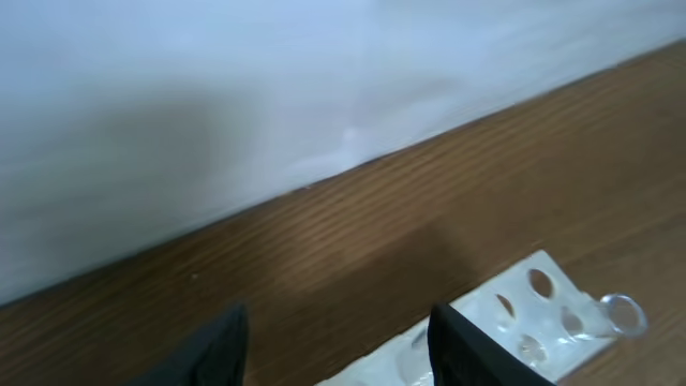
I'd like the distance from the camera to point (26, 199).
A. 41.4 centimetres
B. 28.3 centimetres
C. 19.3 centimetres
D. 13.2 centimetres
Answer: C. 19.3 centimetres
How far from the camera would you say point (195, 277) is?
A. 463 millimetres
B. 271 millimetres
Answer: B. 271 millimetres
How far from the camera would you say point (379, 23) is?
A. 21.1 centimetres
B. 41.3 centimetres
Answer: A. 21.1 centimetres
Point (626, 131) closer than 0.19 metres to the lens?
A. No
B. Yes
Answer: A. No
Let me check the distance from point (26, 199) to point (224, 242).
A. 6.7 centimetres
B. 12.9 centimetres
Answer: B. 12.9 centimetres
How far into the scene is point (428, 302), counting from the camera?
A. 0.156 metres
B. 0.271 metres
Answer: B. 0.271 metres
